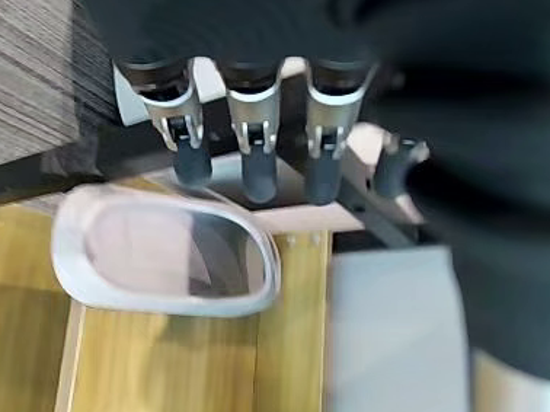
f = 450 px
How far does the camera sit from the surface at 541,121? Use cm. Approximately 5.2 centimeters.
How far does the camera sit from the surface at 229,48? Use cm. Approximately 8.2 centimeters.
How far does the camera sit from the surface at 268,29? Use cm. Approximately 7.5 centimeters.
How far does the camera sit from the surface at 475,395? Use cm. Approximately 10.1 centimeters.
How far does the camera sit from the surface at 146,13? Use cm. Approximately 8.0 centimeters.
